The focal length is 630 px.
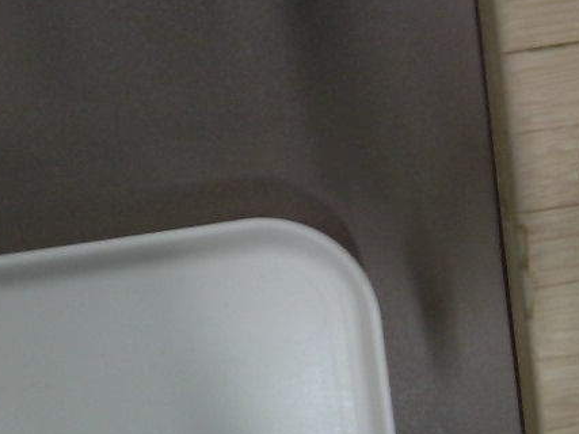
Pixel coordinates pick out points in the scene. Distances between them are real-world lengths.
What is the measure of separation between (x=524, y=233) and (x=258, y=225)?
0.077 metres

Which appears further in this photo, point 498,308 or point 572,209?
point 498,308

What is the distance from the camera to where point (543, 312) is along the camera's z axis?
7.12 inches

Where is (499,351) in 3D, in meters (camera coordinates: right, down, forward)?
(0.067, 0.043, 0.199)

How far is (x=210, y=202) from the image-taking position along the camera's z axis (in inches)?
7.45

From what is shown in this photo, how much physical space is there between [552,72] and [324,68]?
6.4 cm

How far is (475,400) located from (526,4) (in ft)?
0.399

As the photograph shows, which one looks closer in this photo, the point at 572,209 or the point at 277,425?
the point at 572,209

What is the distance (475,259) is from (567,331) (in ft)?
0.110

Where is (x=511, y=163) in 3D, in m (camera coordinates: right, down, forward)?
(0.063, -0.015, 0.176)

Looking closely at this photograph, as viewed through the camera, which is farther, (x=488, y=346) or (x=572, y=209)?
(x=488, y=346)

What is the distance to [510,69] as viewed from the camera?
0.171 metres

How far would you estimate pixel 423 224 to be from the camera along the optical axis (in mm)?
192

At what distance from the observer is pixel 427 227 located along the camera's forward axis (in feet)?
0.631

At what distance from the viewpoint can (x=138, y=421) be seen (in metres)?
0.198

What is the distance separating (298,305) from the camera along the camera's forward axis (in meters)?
0.195

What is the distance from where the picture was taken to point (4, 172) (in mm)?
186

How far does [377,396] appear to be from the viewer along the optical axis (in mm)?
199

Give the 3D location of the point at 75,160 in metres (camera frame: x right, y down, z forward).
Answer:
(-0.063, -0.017, 0.186)

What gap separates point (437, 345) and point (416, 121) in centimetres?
7.1

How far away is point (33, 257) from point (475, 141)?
13.7 centimetres
